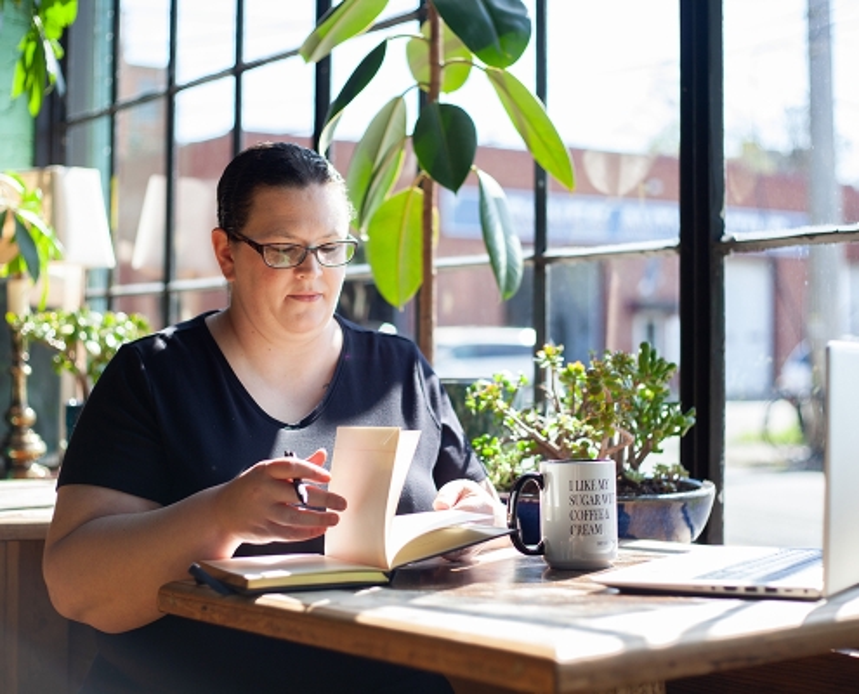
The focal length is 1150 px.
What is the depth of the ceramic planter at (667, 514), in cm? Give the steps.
Opposite edges: (618, 510), (711, 510)
Physical size: about 15.0 cm
Size in the image = 711 - 618 = 93 px
Depth = focal length * physical size / size in the image = 1150 * 15.0 / 93 = 185.5 cm
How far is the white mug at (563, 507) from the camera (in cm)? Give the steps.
Opposite edges: (507, 514), (617, 514)
Physical size: about 14.1 cm
Size in the image = 617 - 507 = 110 px
Depth = focal length * physical size / size in the image = 1150 * 14.1 / 110 = 147.4 cm
